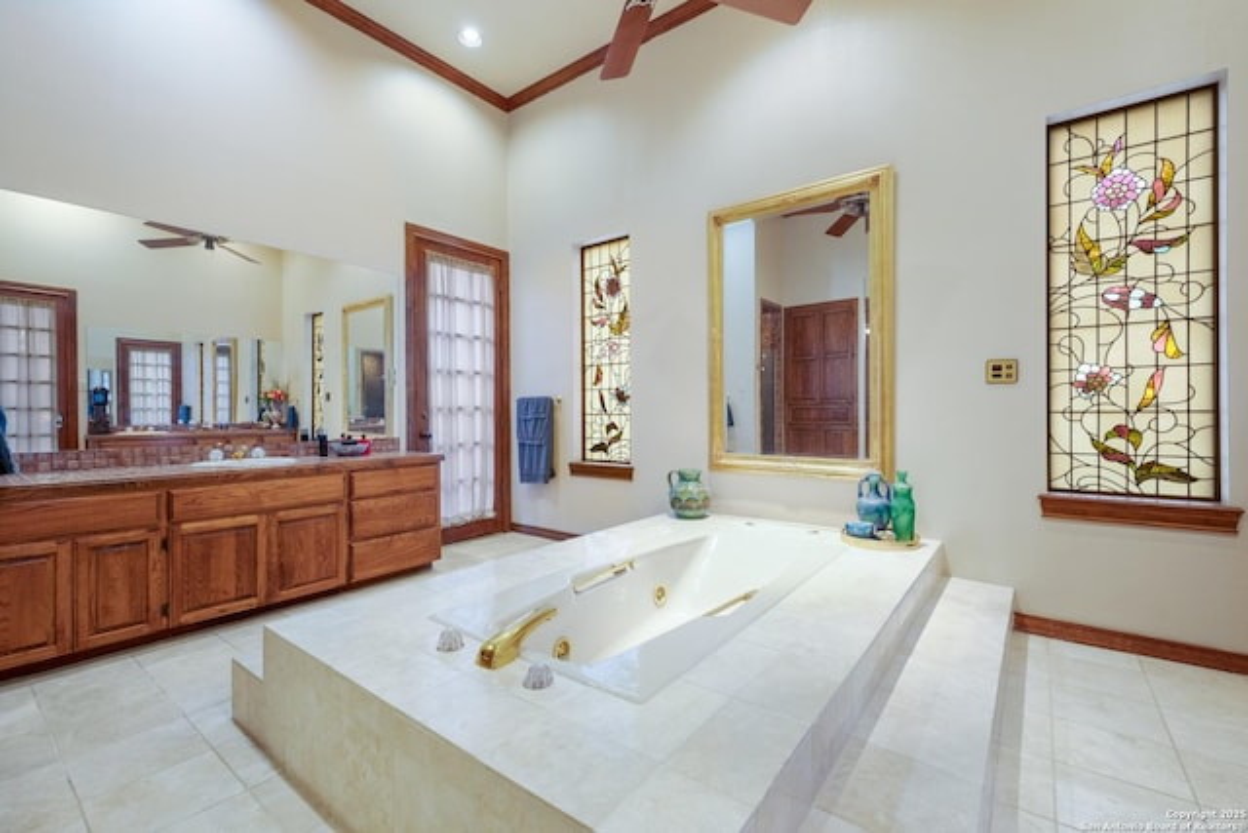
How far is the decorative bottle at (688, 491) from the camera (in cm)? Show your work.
Edges: (688, 468), (688, 519)
Actual size ≈ 30.1 cm
Size in the image = 519 - 468 = 51 px
Focal length ≈ 550 px
Depth = focal length × actual size / size in the image = 550 × 30.1 / 51 = 324.6 cm
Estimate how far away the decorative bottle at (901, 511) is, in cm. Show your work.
Edges: (902, 470), (903, 543)
Actual size ≈ 34.1 cm
Size in the image = √((903 - 902)² + (543 - 470)²) = 73 px
Depth = focal length × actual size / size in the image = 550 × 34.1 / 73 = 256.9 cm
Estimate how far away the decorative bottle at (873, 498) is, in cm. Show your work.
Edges: (876, 472), (875, 531)
Actual size ≈ 28.3 cm
Size in the image = √((876 - 875)² + (531 - 472)²) = 59 px
Depth = focal length × actual size / size in the image = 550 × 28.3 / 59 = 263.8 cm
